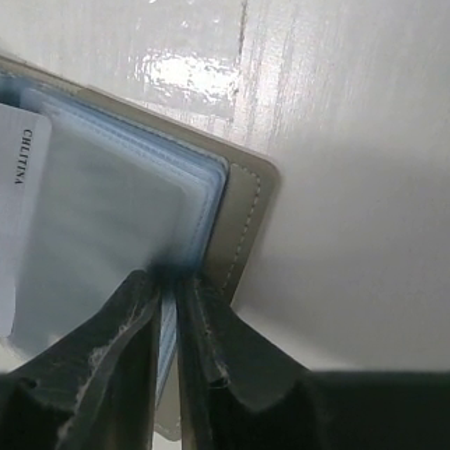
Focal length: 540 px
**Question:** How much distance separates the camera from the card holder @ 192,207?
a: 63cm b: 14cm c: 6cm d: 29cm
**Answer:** b: 14cm

